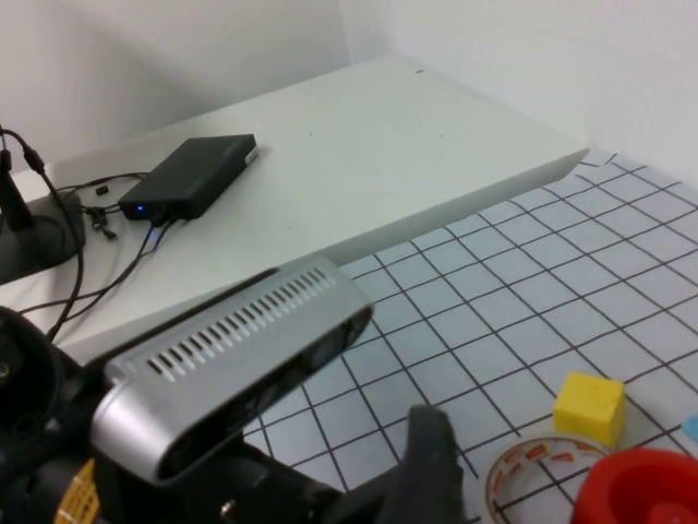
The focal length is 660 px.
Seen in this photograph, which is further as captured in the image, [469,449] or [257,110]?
[257,110]

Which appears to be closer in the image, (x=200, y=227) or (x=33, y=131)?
(x=200, y=227)

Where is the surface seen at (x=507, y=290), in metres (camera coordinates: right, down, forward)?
(0.139, 0.016, 0.549)

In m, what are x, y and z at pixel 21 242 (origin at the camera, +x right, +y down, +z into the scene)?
(-0.422, -0.037, 0.877)

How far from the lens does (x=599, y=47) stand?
0.69m

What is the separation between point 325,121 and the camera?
104.3 centimetres

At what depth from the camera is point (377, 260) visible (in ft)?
2.07

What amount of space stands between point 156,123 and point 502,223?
37.79 inches

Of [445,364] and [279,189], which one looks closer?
[445,364]

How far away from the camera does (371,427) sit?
45.9 cm

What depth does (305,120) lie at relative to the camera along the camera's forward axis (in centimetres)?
106.8

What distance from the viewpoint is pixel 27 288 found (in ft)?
2.55

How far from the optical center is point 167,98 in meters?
1.37

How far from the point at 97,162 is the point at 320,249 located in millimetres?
592

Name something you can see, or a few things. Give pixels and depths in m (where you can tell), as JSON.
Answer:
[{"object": "cap", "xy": [644, 492]}, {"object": "white platform", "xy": [328, 164], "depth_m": 0.897}, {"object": "black box", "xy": [197, 176], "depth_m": 0.899}]

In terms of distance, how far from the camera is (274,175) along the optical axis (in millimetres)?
912

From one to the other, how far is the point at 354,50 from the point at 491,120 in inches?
24.78

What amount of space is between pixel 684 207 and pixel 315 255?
0.36 metres
